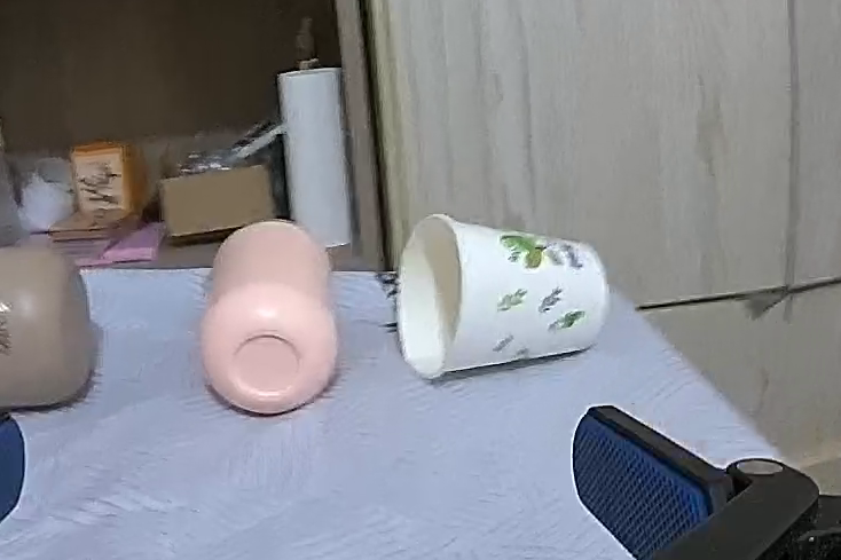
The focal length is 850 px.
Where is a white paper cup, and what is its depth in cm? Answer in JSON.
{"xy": [486, 298], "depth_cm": 34.9}
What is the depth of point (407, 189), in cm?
72.7
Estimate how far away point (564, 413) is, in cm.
33.6
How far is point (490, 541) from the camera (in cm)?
26.2
